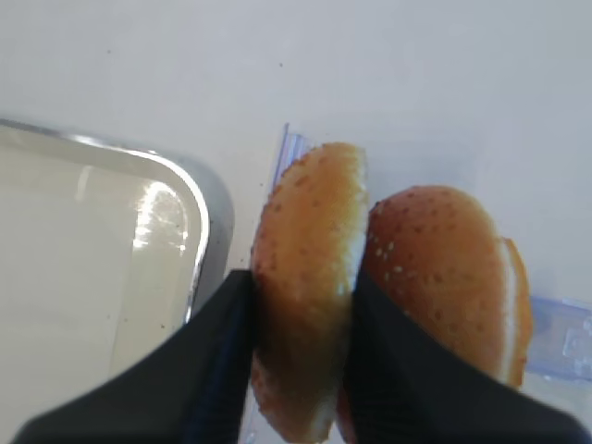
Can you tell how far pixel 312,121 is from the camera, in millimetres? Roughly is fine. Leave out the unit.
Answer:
200
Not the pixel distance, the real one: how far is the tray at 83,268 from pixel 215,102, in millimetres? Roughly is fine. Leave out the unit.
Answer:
90
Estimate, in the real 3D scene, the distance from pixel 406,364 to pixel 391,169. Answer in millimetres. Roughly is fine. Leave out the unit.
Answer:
138
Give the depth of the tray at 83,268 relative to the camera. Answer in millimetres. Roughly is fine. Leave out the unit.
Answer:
191
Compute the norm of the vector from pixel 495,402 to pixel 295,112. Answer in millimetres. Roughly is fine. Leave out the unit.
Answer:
156
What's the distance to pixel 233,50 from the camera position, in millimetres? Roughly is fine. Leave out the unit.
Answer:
196
